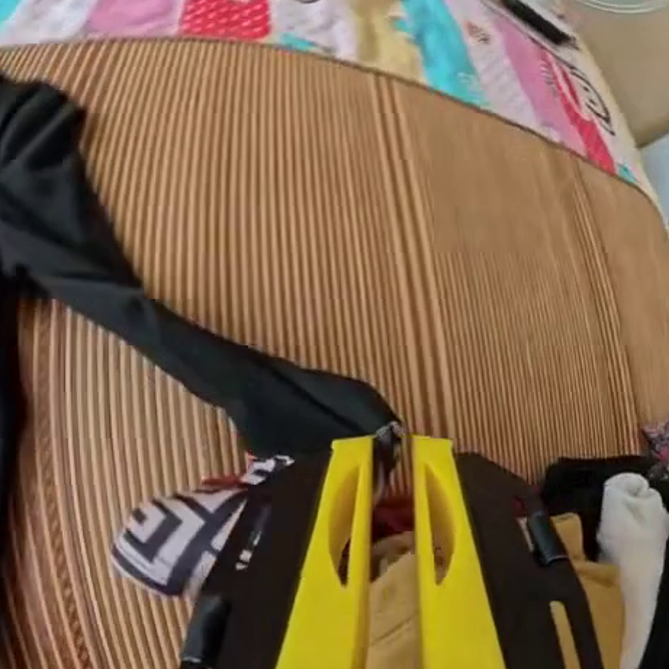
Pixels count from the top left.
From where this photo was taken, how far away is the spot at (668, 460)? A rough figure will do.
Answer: Roughly 17 inches.
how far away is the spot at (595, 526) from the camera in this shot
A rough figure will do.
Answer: That's 12 inches.
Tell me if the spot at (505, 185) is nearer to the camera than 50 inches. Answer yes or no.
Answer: yes
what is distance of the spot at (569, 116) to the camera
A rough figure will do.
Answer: Maybe 26 inches.
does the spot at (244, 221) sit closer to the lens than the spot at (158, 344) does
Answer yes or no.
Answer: no
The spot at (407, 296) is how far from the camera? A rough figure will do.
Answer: Its depth is about 15 inches.
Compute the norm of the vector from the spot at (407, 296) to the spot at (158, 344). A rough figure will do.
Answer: Best guess: 9 inches.
